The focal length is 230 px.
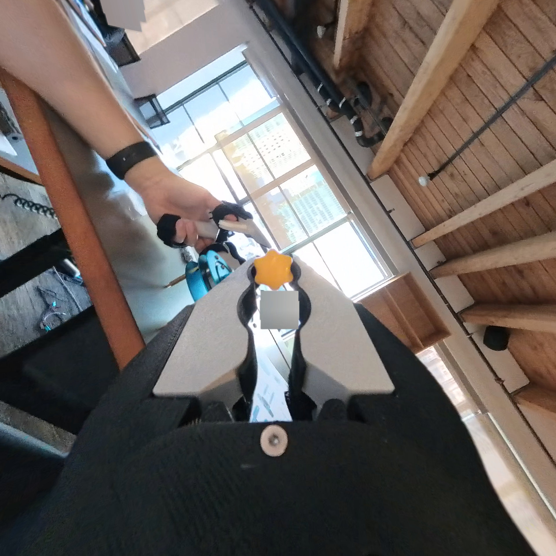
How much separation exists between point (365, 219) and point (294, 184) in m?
1.377

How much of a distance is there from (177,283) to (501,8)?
275.1cm

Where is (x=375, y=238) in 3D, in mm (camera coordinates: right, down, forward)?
(1505, -613, 3592)

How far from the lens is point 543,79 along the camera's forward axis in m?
1.559

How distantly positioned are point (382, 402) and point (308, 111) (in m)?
4.755

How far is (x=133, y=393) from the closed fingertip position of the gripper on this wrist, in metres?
0.107

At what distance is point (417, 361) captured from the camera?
7.2 centimetres

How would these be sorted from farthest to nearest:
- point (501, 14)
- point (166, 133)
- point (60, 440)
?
point (166, 133)
point (501, 14)
point (60, 440)

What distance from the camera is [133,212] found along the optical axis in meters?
0.317

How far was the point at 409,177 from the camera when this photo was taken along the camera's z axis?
126.99 inches

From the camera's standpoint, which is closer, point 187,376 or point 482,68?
point 187,376

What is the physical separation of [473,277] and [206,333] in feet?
13.134

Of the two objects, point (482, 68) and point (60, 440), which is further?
point (482, 68)

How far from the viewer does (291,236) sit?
4031mm

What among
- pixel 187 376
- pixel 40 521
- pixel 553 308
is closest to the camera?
pixel 40 521

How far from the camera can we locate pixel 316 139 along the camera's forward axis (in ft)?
12.559

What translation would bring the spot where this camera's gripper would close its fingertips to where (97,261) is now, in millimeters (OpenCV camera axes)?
(-171, -3, 70)

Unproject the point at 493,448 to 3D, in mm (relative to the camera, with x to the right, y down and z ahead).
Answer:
(2946, 2343, 3196)

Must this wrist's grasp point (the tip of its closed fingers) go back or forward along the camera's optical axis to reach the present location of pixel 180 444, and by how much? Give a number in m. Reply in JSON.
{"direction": "back", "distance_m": 0.104}

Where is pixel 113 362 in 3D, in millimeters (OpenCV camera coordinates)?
(-494, 253, 700)

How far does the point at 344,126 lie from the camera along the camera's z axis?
3.780m

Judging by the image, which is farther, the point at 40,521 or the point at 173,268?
the point at 173,268

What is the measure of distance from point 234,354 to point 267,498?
0.037 metres

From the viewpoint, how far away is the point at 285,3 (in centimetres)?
360.2

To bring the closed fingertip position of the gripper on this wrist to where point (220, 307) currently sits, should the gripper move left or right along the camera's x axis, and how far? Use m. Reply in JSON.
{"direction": "left", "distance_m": 0.021}

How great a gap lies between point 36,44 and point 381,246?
3.808m

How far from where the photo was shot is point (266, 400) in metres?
0.395
